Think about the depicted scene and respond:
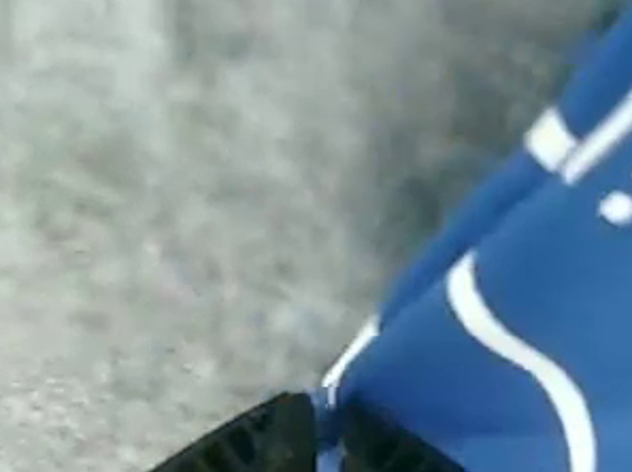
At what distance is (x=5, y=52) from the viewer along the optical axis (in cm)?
11.9

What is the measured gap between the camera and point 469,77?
0.109 metres

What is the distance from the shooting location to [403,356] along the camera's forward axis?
0.118m

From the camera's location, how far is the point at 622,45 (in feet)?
0.315

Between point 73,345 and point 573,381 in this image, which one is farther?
point 73,345

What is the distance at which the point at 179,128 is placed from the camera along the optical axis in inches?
4.73

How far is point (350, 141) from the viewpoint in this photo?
11.7 centimetres

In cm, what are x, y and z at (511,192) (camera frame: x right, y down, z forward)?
(2.2, -0.5, 10.4)

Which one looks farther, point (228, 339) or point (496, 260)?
point (228, 339)

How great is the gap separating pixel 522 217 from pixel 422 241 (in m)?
0.021

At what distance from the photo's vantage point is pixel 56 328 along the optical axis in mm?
144

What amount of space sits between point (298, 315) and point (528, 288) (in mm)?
38

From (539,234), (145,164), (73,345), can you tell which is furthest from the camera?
(73,345)

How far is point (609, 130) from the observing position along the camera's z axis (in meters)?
0.098

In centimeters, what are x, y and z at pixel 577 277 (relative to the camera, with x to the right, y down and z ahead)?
(2.9, 0.5, 10.6)

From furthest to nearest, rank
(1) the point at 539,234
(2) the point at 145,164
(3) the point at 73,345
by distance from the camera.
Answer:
(3) the point at 73,345 → (2) the point at 145,164 → (1) the point at 539,234

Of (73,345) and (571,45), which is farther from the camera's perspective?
(73,345)

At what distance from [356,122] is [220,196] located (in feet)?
0.071

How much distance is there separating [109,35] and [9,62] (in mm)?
14

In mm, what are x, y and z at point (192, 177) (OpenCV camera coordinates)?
(-16, -7, 124)

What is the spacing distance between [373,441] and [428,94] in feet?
0.142

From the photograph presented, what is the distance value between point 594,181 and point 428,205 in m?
0.025

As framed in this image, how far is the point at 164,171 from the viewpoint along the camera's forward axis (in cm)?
12.4
